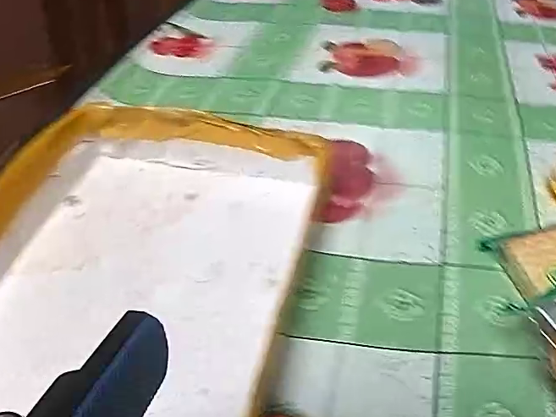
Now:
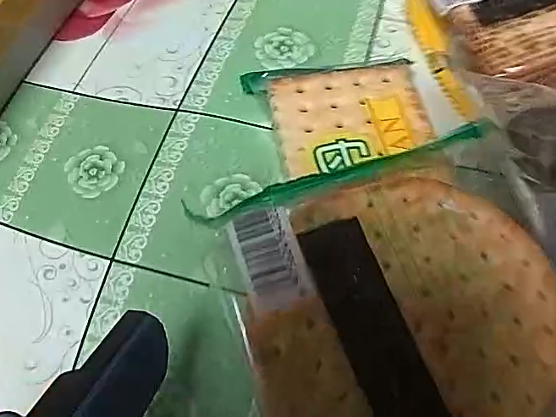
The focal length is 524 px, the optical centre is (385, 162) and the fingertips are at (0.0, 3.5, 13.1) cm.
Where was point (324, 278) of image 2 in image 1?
out of view
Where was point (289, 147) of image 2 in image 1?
[532, 275]
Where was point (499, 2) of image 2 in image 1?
out of view
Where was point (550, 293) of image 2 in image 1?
out of view
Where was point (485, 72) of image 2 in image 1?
out of view
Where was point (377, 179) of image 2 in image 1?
out of view
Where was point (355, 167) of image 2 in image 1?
out of view
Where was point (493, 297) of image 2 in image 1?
out of view
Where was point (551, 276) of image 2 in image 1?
out of view
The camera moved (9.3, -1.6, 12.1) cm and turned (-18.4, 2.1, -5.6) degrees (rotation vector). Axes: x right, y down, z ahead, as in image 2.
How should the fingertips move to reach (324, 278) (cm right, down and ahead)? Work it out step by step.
In image 1: out of view, so can't triangulate
Depth by eye: about 11.1 cm
Right of the camera = (x - centre x) * depth / focal length = (324 - 385) * 11.1 / 524 = -1.3 cm
Down from the camera = (y - centre y) * depth / focal length = (278 - 162) * 11.1 / 524 = 2.5 cm
Offset = (right, down, depth) - fingertips = (-1.3, 2.5, 11.1) - (0.0, 3.5, 13.1) = (-1.3, -1.0, -2.0) cm
If I closed now, would that point be between the fingertips? maybe
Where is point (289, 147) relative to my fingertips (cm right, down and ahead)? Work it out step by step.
In image 1: (532, 275)
Lens distortion: small
With the camera's turn undone = (532, 275) rotated by (18.4, -2.1, 5.6) degrees = (505, 117)
Parallax in x = 505 - 289 = 216 px
Pixels from centre = 505 - 385 = 120 px
Depth = (focal length * move right - pixels from centre * move ahead) / parallax = (524 * 9.3 - 120 * 12.1) / 216 = (4873.2 - 1452) / 216 = 3421.2 / 216 = 15.8 cm
Right of the camera = (x - centre x) * depth / focal length = (289 - 385) * 15.8 / 524 = -2.9 cm
Down from the camera = (y - centre y) * depth / focal length = (147 - 162) * 15.8 / 524 = -0.5 cm
Offset = (right, down, depth) - fingertips = (-2.9, -0.5, 15.8) - (0.0, 3.5, 13.1) = (-2.9, -4.0, 2.7) cm
If I closed now, would that point be between the fingertips? no
